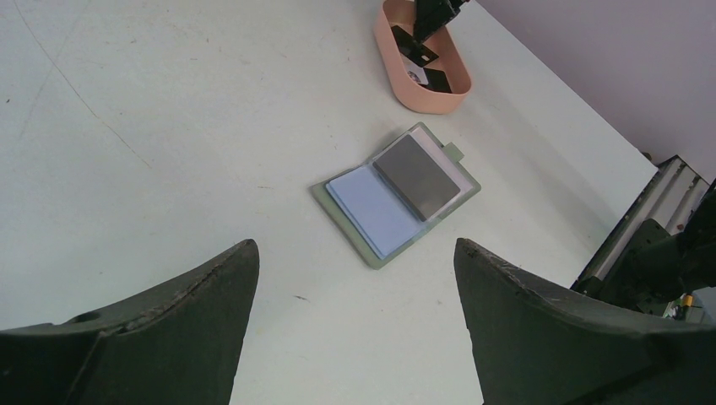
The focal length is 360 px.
### Compute the depth difference, the spot at (447, 148) minus the spot at (165, 377). A rough figure will do.
~32 centimetres

### What's the distance from my viewpoint to the spot at (634, 25)? A rough figure will do.
~59 centimetres

### What depth does the camera see the spot at (100, 64) at? A rough figure will do.
~36 centimetres

### Between the spot at (291, 27) and the spot at (408, 384), what's closest to the camera?
The spot at (408, 384)

### Where along the depth axis is the spot at (411, 172), counting from the camera? A rough figure will do.
~39 centimetres

